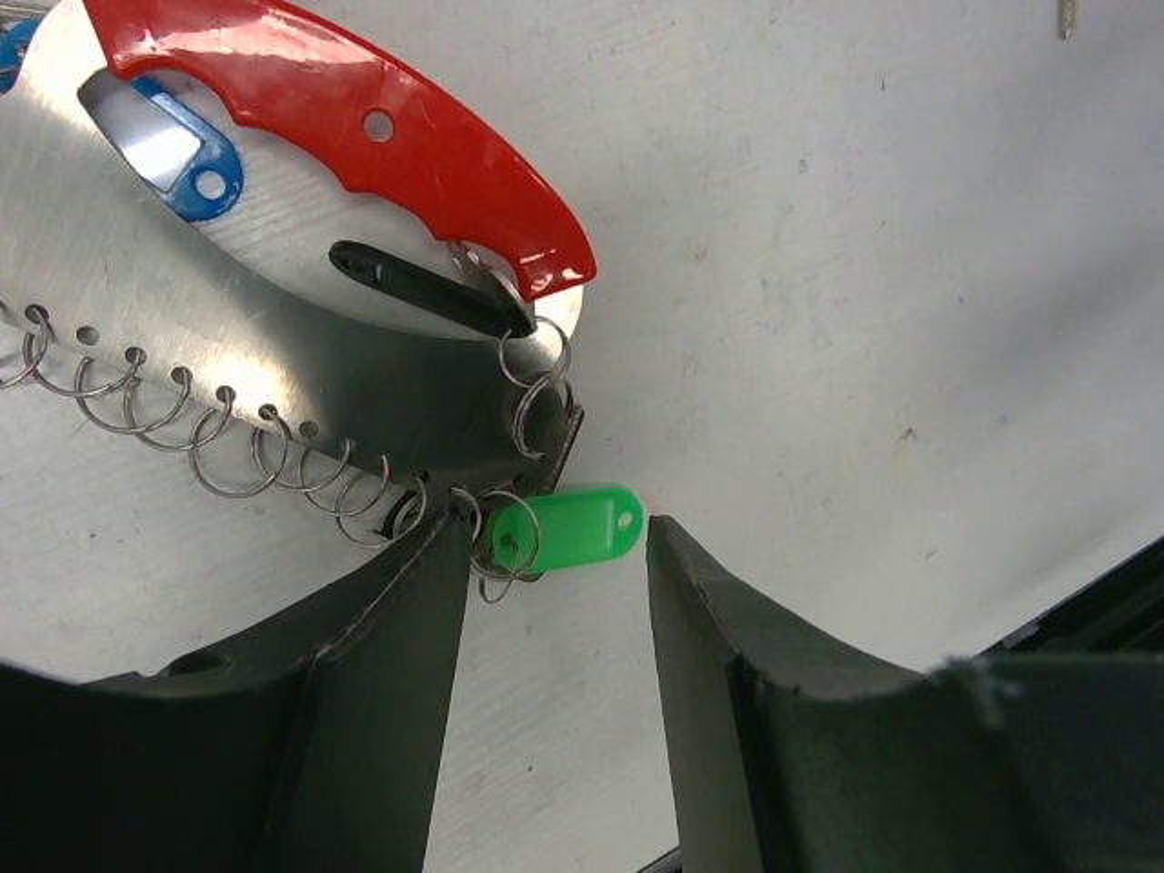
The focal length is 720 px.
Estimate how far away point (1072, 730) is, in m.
0.032
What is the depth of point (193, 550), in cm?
17.7
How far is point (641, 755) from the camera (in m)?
0.239
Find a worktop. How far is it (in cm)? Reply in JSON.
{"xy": [873, 273], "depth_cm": 23.3}
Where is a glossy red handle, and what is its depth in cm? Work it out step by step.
Position in the image: (366, 110)
Edges: (324, 166), (385, 52)
Span in pixels = √((385 − 324)² + (166 − 52)²) = 129 px
True span ≈ 2.7 cm
Depth = focal length × true span ÷ span in pixels = 720 × 2.7 ÷ 129 = 15.1 cm
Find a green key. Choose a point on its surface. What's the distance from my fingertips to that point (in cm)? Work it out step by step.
Where the fingertips would meet: at (554, 527), depth ≈ 14.9 cm
Green key: at (573, 524), depth ≈ 20.4 cm
Ahead = object depth − fingertip depth = 20.4 − 14.9 = 5.5 cm
Right of the fingertips ≈ 0.4 cm
Down from the fingertips ≈ 0.6 cm
Distance = √(ahead² + right² + down²) = √(5.5² + 0.4² + 0.6²) = 5.5 cm
